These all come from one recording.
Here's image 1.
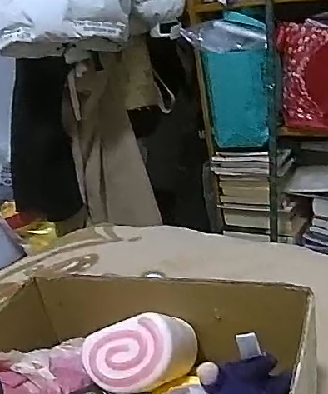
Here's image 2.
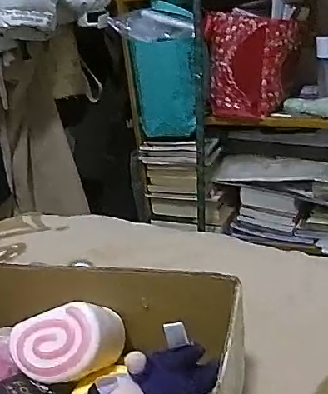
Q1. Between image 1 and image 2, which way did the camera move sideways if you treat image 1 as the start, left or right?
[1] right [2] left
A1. [1]

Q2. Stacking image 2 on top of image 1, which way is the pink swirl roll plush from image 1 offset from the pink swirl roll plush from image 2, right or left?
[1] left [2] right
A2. [2]

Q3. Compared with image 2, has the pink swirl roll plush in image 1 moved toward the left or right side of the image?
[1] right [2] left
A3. [1]

